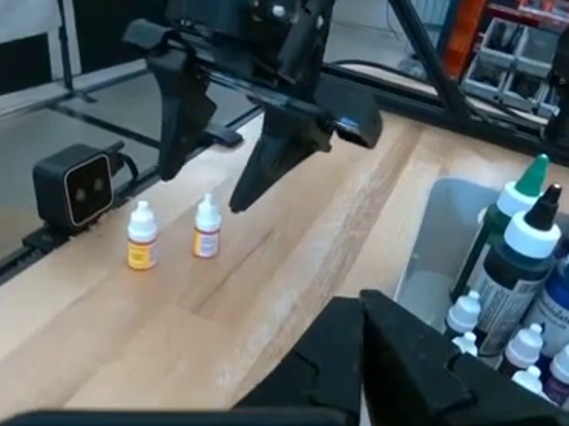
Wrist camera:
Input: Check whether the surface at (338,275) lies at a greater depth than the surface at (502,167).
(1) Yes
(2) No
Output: 2
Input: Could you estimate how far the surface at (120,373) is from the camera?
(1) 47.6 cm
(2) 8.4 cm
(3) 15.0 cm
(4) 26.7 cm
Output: 4
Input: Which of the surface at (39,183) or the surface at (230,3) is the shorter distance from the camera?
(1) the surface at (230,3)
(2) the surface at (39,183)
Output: 1
